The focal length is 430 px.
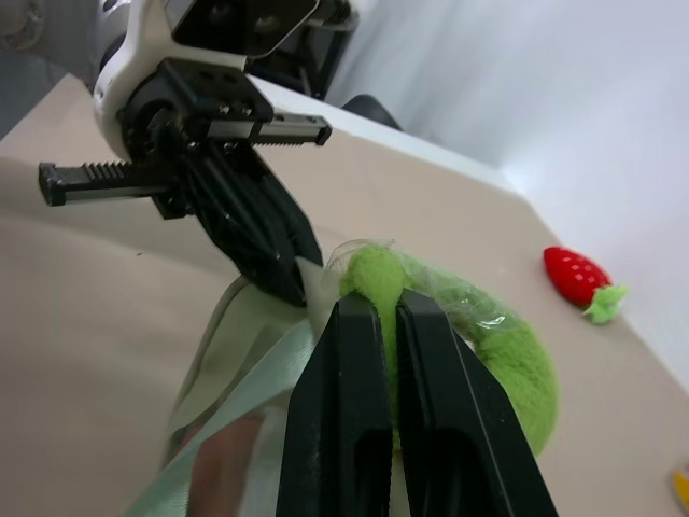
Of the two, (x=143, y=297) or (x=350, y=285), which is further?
(x=143, y=297)

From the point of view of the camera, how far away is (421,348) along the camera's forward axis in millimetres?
71

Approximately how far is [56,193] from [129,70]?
0.05 meters

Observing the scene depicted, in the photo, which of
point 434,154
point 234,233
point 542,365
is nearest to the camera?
point 542,365

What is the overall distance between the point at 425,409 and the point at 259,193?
10.7 cm

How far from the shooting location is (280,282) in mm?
136

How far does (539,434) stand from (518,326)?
0.03 metres

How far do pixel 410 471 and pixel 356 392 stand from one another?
0.063 feet

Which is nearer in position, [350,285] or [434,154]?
[350,285]

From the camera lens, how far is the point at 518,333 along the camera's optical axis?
0.11 meters

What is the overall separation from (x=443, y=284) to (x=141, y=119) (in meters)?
0.13

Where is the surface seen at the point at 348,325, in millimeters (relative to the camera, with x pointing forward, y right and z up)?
(76, 1, -12)

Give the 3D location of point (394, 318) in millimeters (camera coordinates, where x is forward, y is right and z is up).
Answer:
(87, 11, -12)

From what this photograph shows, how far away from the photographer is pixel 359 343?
0.07 meters

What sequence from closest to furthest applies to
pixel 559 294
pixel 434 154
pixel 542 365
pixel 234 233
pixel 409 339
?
1. pixel 409 339
2. pixel 542 365
3. pixel 234 233
4. pixel 559 294
5. pixel 434 154

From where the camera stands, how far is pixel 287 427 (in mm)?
62

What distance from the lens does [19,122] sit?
37.0cm

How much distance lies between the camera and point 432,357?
0.229ft

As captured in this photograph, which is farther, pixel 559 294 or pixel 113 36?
pixel 559 294

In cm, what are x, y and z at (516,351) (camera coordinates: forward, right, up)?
(10.5, 4.3, -2.3)

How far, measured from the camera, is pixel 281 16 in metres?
0.15

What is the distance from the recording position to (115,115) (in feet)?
0.53

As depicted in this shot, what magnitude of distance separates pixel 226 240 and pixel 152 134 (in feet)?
0.18
